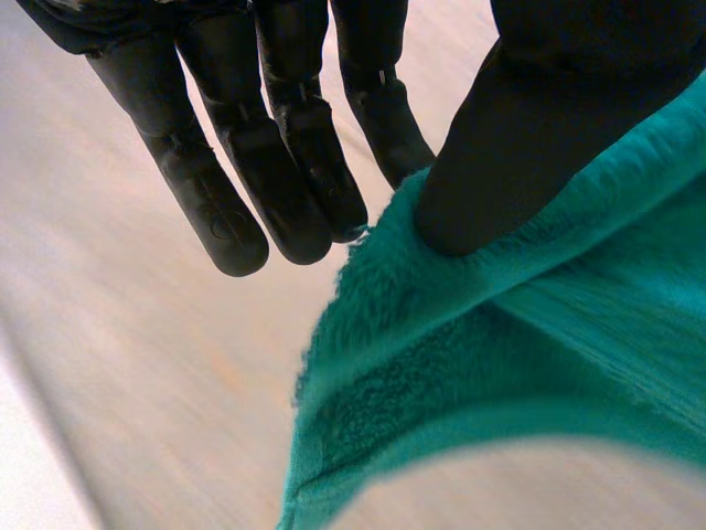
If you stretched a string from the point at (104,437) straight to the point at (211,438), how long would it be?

14.7 centimeters

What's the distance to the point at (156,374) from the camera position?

56.9 centimeters

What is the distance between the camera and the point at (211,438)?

52.9 centimeters

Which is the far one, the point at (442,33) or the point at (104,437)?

The point at (442,33)

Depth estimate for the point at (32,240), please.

67.0 centimeters

